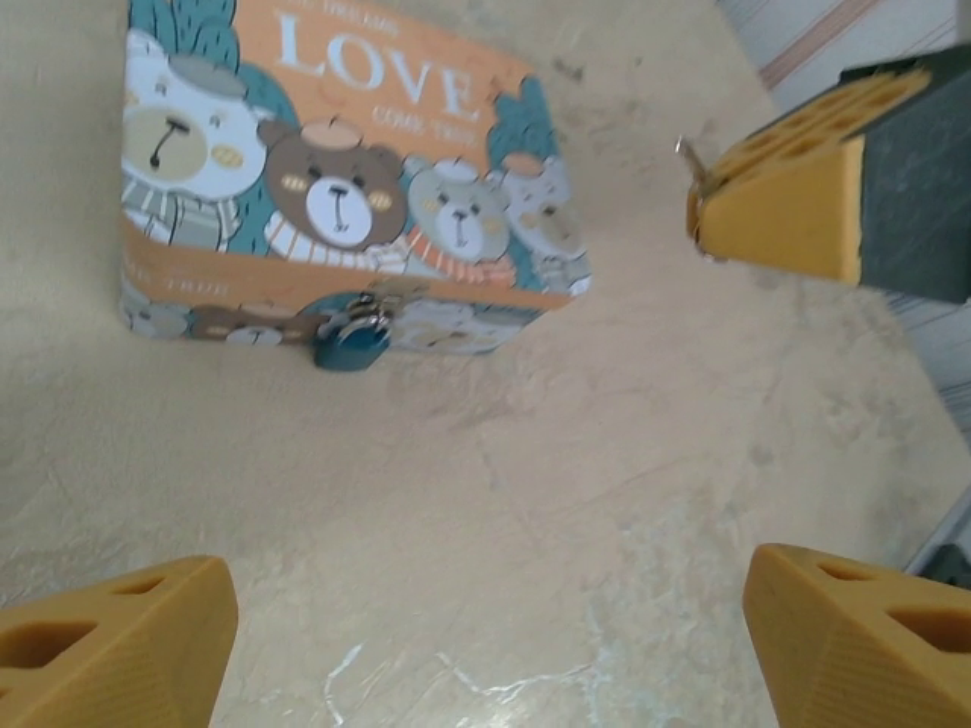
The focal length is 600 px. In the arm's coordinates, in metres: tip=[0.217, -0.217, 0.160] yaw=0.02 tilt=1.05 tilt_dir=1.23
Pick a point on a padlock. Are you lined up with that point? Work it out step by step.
Padlock: pixel (351, 342)
Where the gripper would land if lowered straight down: (271, 633)
Offset right in the image ≈ 0.007 m
Offset up in the image ≈ 0.106 m
Image right, in the arm's axes = (cos(yaw), sin(yaw)) = (cos(0.02), sin(0.02)) = (1.000, 0.020)
Image up, in the arm's axes = (-sin(yaw), cos(yaw)) = (-0.020, 1.000)
Move = offset right × image right + offset up × image up = 0.007 × (1.000, 0.020) + 0.106 × (-0.020, 1.000) = (0.005, 0.106) m
New position = tip + move = (0.217, -0.217) + (0.005, 0.106) = (0.222, -0.111) m
Distance to move = √(0.005² + 0.106²) = 0.106 m
Lined up (within 0.02 m)? 0.106 ≥ 0.02, so no
